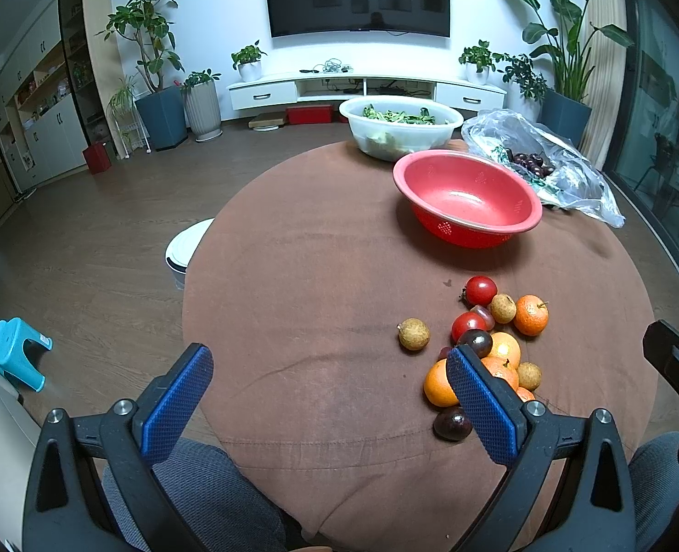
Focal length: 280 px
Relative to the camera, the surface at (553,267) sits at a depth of 11.2 inches.
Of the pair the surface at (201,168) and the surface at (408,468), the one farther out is the surface at (201,168).
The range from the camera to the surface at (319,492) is 6.0 inches.
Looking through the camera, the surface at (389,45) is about 62.5 inches away.
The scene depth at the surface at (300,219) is 14.2 inches.
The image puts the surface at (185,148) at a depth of 76.0 inches.
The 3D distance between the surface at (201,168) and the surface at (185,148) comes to 24.6 inches.
